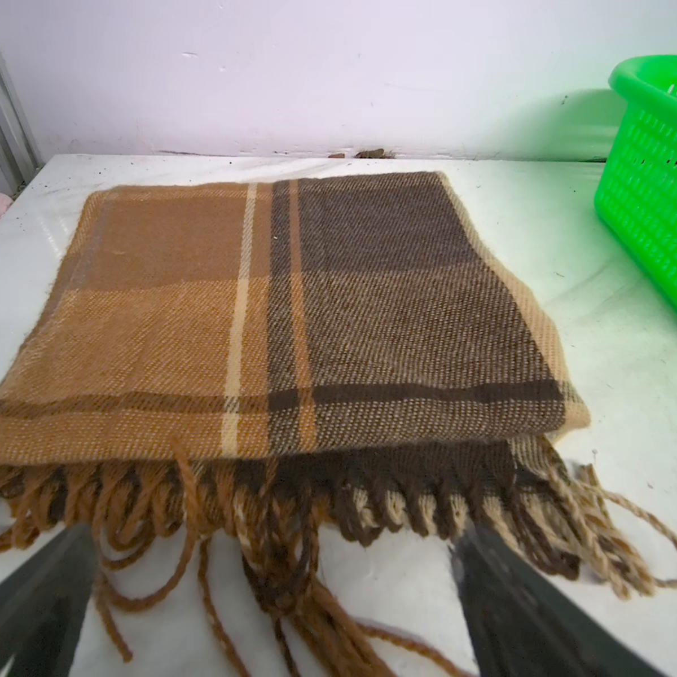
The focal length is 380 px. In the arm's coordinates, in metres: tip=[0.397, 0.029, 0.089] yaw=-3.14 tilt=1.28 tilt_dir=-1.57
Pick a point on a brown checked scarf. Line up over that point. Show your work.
Brown checked scarf: at (287, 363)
Going straight down, the gripper lands at: (284, 612)
Offset right in the image ≈ 0.001 m
Offset up in the image ≈ 0.084 m
Image right, in the arm's axes = (cos(yaw), sin(yaw)) = (cos(-3.14), sin(-3.14)) = (-1.000, -0.002)
Image up, in the arm's axes = (-sin(yaw), cos(yaw)) = (0.002, -1.000)
Move = offset right * image right + offset up * image up = 0.001 * (-1.000, -0.002) + 0.084 * (0.002, -1.000) = (-0.001, -0.084) m
New position = tip + move = (0.397, 0.029) + (-0.001, -0.084) = (0.396, -0.055) m
Distance to move = sqrt((-0.001)^2 + (-0.084)^2) = 0.084 m
Lined up already (within 0.02 m)? 0.084 >= 0.02, so no
